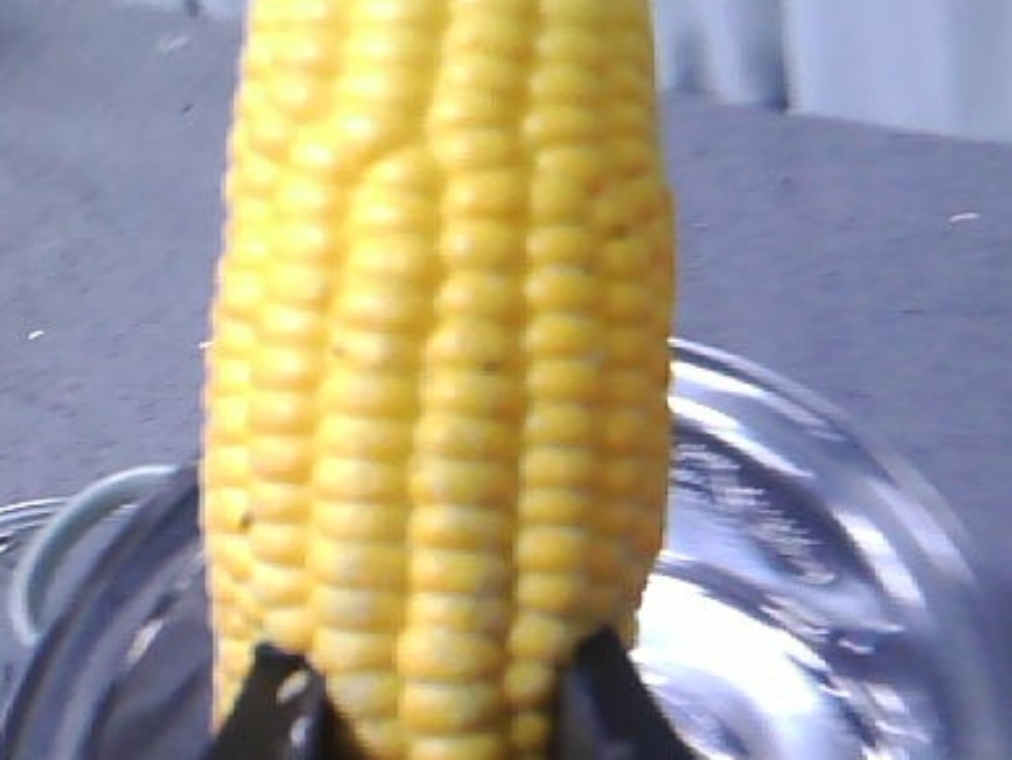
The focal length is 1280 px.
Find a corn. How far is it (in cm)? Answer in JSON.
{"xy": [435, 469], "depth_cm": 9.6}
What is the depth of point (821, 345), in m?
0.504
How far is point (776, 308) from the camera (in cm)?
52.5
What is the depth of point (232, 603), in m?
0.106
